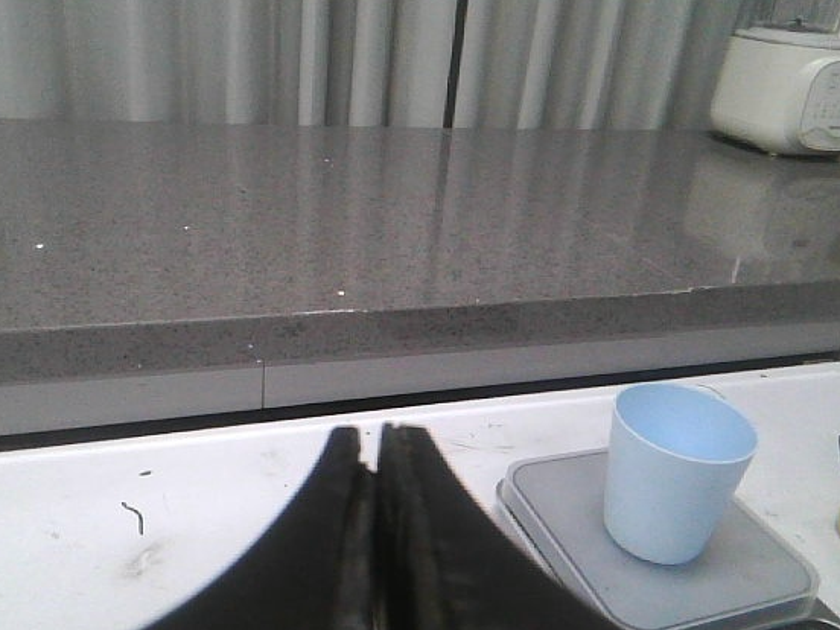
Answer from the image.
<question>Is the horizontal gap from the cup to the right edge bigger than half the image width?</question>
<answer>No</answer>
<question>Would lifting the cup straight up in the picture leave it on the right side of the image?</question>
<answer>Yes</answer>
